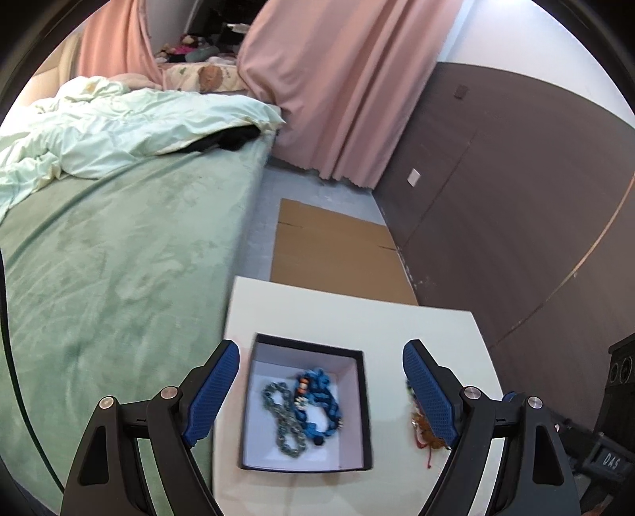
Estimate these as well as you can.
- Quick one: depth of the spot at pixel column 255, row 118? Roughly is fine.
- 61 centimetres.
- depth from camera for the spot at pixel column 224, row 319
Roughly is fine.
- 28 centimetres.
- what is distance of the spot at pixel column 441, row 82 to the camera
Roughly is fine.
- 100 centimetres.
